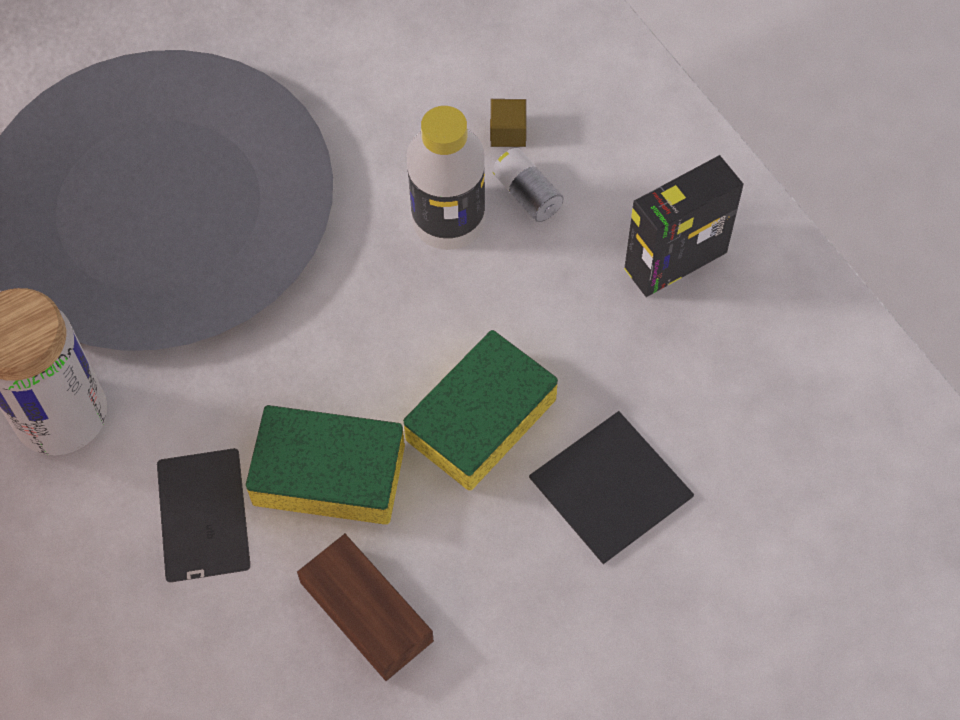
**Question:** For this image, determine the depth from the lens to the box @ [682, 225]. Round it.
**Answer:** The camera sees the box @ [682, 225] at a depth of 104 cm.

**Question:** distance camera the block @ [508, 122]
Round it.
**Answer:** The block @ [508, 122] appears at a camera distance of 114 cm.

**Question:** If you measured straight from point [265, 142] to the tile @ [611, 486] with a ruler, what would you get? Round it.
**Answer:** From point [265, 142] to the tile @ [611, 486] it is 36 cm.

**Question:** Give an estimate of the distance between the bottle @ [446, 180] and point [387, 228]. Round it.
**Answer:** The vector from the bottle @ [446, 180] to point [387, 228] has a length of 9 cm.

